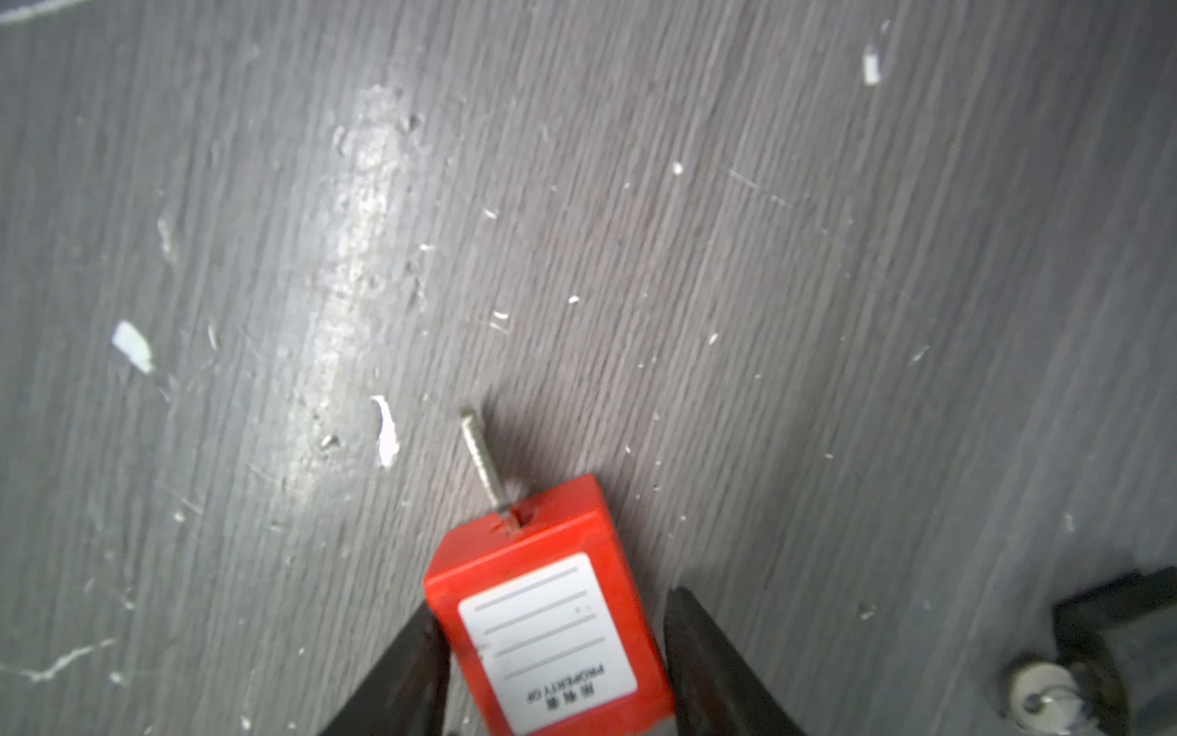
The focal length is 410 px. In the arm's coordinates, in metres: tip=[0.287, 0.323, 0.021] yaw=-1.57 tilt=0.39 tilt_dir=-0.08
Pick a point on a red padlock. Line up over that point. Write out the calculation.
Red padlock: pixel (547, 613)
Spot straight below the gripper: (556, 607)
Offset right in the picture ≈ -0.002 m
Offset up in the picture ≈ 0.008 m
Picture right, in the arm's axes = (cos(yaw), sin(yaw)) = (cos(-1.57), sin(-1.57)) = (0.001, -1.000)
Picture up, in the arm's axes = (-sin(yaw), cos(yaw)) = (1.000, 0.001)
Move = offset right × picture right + offset up × picture up = -0.002 × (0.001, -1.000) + 0.008 × (1.000, 0.001) = (0.008, 0.002) m
New position = tip + move = (0.287, 0.323) + (0.008, 0.002) = (0.295, 0.325) m
Length of the move = √(0.008² + 0.002²) = 0.008 m
Lined up before the move (within 0.02 m)? 0.008 < 0.02, so yes
